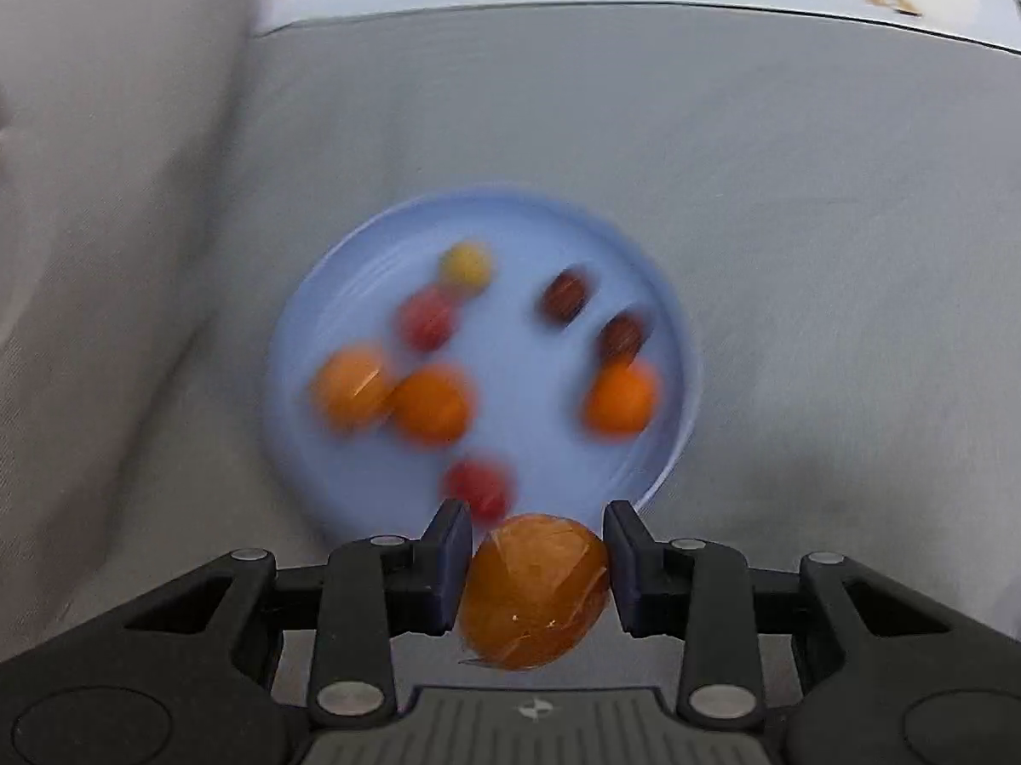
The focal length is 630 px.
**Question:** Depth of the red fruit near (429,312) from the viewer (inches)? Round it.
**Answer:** 12in

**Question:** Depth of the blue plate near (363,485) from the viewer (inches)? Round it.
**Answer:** 11in

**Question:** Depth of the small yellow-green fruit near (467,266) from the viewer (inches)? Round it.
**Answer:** 12in

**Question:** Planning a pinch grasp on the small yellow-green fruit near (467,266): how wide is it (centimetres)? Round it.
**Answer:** 3cm

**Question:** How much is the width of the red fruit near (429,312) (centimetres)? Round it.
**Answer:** 3cm

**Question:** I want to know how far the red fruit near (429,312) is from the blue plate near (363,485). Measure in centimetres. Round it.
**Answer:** 9cm

